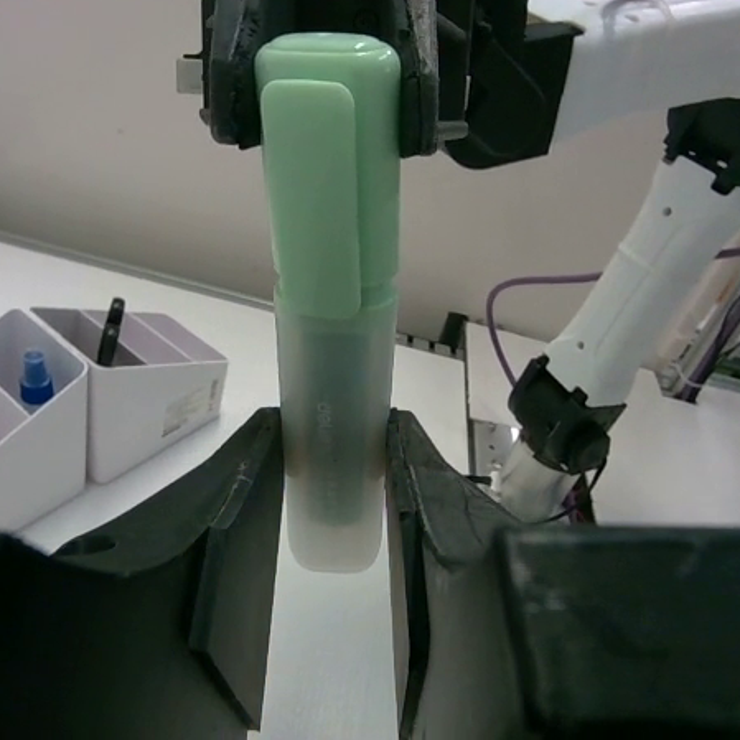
Question: Copying the photo's arrangement of the blue marker at (35, 384) and the pale green marker at (328, 88) onto a shelf, which side would the pale green marker at (328, 88) occupy, right or left?
Answer: right

Question: On which side should I place a label so it stays clear of the blue marker at (35, 384), right or left?
Answer: right

Question: With only the camera's flash lighting them and equally reflective surfaces, which should I tell someone will look dimmer, the pale green marker at (328, 88) or the blue marker at (35, 384)?
Answer: the blue marker

